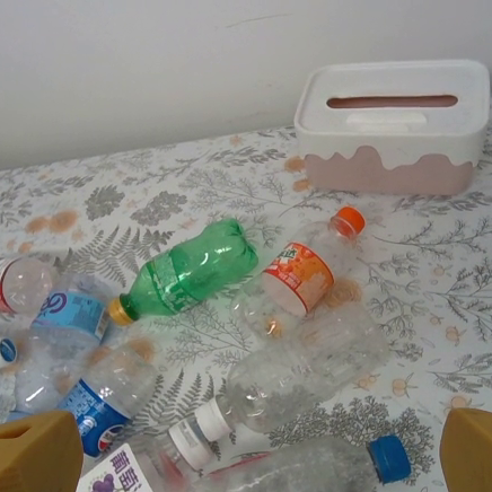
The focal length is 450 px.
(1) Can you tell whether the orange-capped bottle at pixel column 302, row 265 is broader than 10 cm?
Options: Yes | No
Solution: No
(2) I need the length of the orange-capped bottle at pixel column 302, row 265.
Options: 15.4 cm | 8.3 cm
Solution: 15.4 cm
